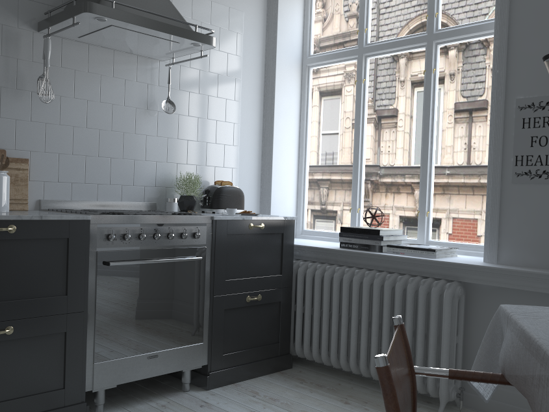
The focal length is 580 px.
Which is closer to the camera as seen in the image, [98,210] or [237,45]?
[98,210]

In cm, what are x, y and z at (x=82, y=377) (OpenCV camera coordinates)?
(-95, 85, 284)

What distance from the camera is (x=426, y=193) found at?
386 cm

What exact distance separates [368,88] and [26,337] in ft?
9.35

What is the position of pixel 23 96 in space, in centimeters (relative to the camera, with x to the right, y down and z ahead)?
(-139, -61, 320)

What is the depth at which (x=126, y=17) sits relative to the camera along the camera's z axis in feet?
9.84

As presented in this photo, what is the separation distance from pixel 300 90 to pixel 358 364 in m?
2.23

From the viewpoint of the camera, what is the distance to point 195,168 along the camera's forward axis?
406cm

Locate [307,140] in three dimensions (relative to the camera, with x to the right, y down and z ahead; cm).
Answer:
(27, -53, 465)

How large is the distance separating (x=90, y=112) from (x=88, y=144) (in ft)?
0.65

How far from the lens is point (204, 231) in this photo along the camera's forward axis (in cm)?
336

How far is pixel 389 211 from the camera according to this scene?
13.5ft

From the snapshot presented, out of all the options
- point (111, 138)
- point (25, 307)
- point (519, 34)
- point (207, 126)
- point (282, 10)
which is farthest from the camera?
point (282, 10)

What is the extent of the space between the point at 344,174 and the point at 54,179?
2.10m

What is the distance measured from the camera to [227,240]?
349cm

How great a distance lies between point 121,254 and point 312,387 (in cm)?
145

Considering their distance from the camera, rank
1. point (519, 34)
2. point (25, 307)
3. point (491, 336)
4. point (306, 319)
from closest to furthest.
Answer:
point (491, 336) < point (25, 307) < point (519, 34) < point (306, 319)

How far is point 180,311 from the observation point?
325 cm

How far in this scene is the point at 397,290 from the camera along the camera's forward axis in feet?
11.0

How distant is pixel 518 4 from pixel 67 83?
2.57 meters

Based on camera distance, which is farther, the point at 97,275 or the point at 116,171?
the point at 116,171

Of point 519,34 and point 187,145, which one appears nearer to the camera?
point 519,34

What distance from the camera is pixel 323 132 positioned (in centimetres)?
455
